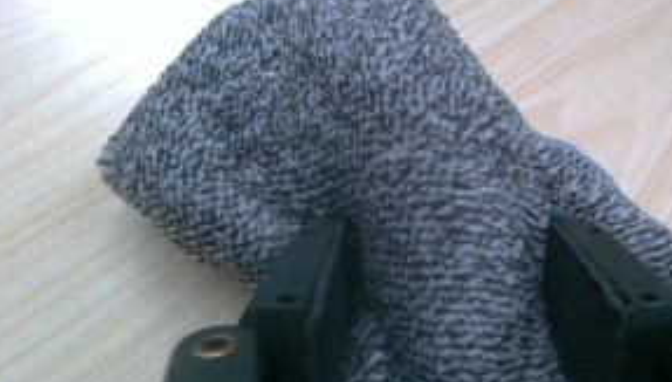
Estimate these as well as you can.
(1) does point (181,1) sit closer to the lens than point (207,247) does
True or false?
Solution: False.
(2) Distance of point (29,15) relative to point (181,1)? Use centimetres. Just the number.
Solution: 4.8
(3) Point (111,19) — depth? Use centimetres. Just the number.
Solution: 18.6
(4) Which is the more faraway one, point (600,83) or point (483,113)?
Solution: point (600,83)
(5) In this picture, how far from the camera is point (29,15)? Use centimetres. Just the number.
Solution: 18.6
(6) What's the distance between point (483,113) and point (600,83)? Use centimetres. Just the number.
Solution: 10.4
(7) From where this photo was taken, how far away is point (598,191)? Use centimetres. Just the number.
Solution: 9.4
